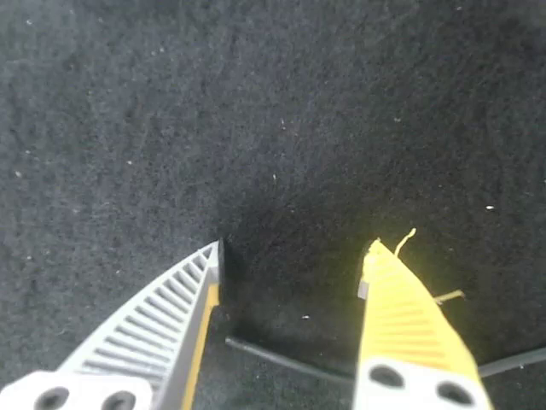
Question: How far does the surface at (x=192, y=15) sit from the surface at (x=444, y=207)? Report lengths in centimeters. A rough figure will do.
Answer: 9 centimeters.

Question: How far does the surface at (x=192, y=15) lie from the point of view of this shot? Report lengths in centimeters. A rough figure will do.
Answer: 11 centimeters.

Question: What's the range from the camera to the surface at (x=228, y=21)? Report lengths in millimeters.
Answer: 109 millimeters.

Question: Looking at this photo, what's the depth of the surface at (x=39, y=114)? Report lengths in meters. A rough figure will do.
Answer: 0.11 meters.

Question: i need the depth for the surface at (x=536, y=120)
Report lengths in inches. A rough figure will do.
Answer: 5 inches.

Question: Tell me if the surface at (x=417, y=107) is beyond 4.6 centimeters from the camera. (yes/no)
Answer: Yes.

